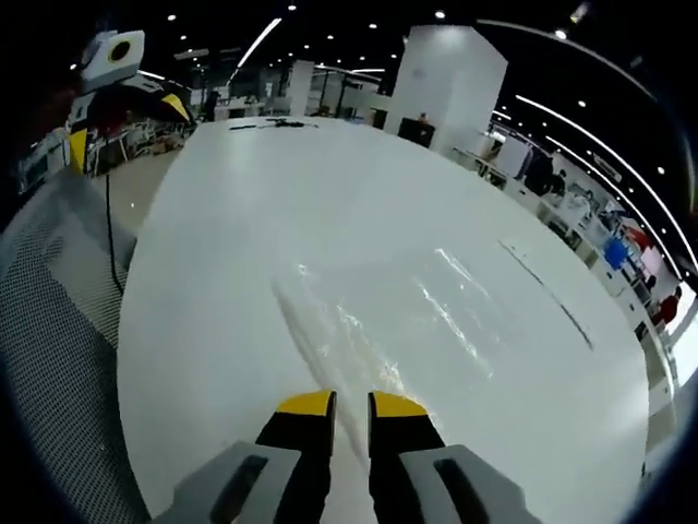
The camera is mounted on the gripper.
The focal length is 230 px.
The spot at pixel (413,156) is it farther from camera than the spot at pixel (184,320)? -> Yes
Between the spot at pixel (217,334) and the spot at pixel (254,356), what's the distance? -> ~37 millimeters
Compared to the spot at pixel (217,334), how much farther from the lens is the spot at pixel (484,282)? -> ~119 millimeters
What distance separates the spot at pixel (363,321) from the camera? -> ~197 millimeters
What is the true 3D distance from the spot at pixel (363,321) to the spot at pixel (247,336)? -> ~98 millimeters
